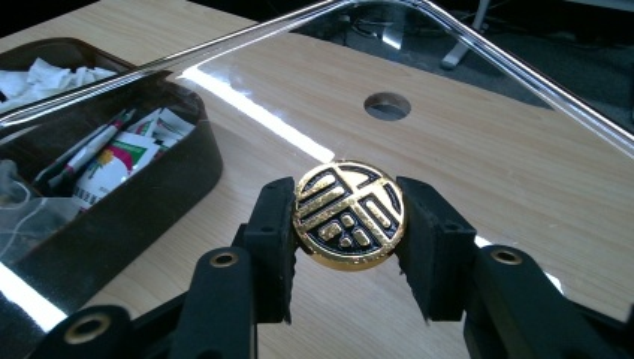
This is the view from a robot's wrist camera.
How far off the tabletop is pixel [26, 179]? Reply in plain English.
Its height is 0.055 m.
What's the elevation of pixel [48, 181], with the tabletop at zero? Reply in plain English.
Its height is 0.048 m.
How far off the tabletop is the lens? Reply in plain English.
The camera is at 0.218 m.
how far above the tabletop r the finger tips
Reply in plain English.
I'd estimate 0.128 m.
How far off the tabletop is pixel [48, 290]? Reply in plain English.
It's 0.033 m up.
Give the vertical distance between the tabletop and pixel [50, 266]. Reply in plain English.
It's 0.048 m up.
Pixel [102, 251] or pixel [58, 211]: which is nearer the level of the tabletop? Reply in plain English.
It's pixel [102, 251].
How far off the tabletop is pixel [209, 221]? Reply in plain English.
Its height is 0.000 m.
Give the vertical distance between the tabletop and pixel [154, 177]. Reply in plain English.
It's 0.052 m up.
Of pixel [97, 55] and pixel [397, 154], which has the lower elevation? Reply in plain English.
Pixel [397, 154] is lower.
